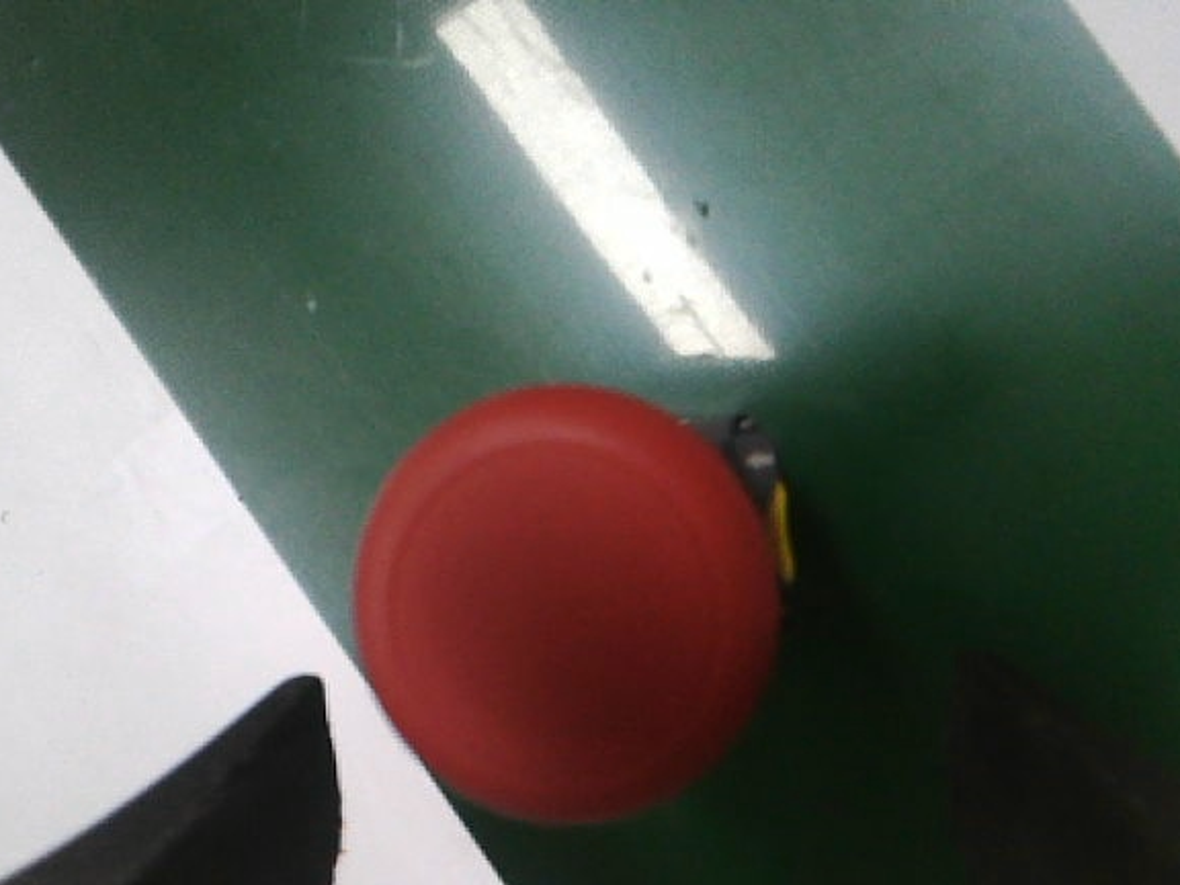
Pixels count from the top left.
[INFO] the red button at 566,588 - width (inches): 1.6
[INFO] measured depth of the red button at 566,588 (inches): 3.7
